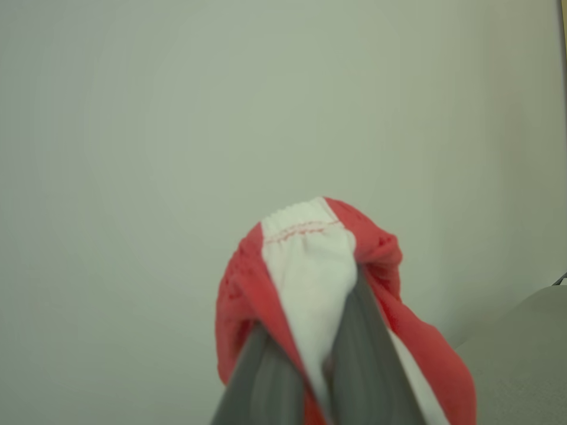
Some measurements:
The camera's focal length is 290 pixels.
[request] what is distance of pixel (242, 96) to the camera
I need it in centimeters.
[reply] 46.8 cm
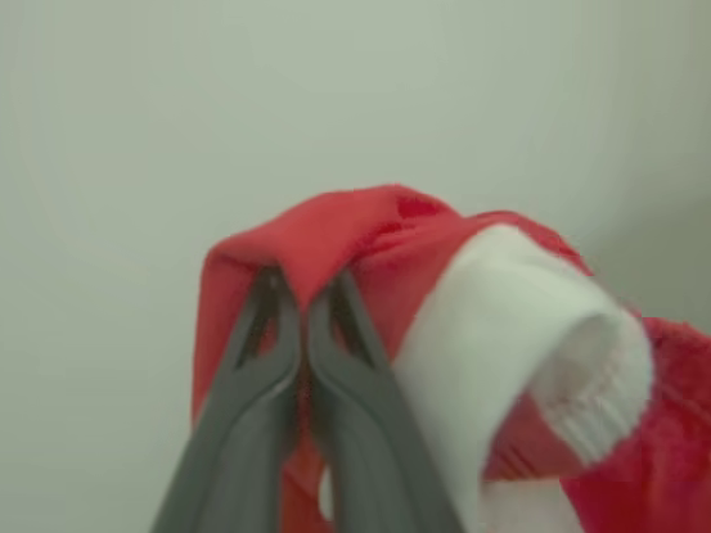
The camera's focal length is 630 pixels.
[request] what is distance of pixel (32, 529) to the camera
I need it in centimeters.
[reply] 70.0 cm
